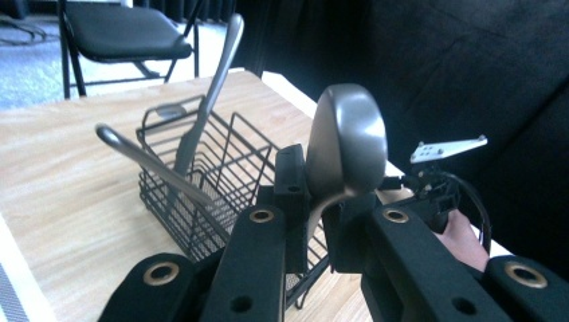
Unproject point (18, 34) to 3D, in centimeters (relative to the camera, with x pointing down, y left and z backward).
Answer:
(-69.1, 144.8, -158.1)

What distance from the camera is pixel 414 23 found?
1.12m

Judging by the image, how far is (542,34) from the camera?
0.90 metres

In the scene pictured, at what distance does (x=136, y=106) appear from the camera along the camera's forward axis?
1.561 ft

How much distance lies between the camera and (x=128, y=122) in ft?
1.46

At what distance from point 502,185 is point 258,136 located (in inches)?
40.17

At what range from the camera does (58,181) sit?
13.32 inches

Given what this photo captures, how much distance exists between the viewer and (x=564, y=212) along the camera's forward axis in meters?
0.95

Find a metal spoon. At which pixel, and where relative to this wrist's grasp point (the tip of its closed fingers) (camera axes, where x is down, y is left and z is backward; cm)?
[345,141], offset (-1.1, -0.3, 4.8)

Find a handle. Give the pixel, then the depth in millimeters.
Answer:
(144, 157), 152 millimeters

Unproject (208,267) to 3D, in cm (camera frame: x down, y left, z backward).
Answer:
(2.5, 1.7, -6.7)

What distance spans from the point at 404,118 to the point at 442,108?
15.9 cm

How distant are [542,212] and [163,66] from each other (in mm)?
1919

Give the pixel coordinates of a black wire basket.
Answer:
[201,175]

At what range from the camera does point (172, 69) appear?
4.476 ft

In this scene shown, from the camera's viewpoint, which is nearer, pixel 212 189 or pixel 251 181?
pixel 212 189

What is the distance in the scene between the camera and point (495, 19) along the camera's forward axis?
96.8cm

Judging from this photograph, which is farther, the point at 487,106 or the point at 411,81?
the point at 411,81

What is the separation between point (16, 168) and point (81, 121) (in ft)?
0.35

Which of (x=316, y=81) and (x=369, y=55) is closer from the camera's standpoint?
(x=369, y=55)
